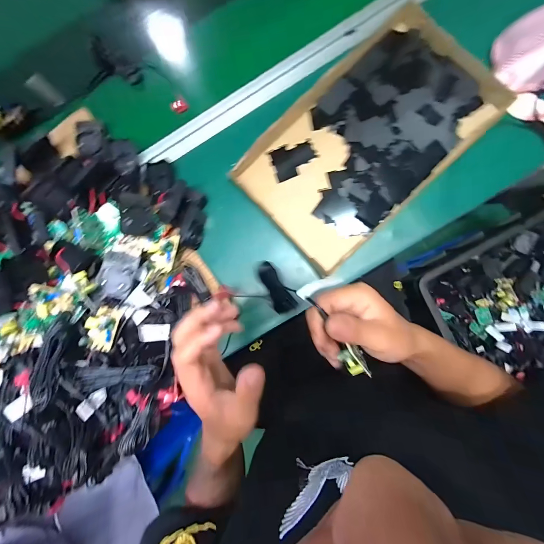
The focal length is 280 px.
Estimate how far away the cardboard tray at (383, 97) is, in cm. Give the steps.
Edge pixels: (275, 224), (463, 48)
Real size ≈ 36.4 cm
Size in the image = √((463 − 275)² + (224 − 48)²) = 258 px
Depth = focal length × real size ÷ size in the image = 280 × 36.4 ÷ 258 = 39.5 cm
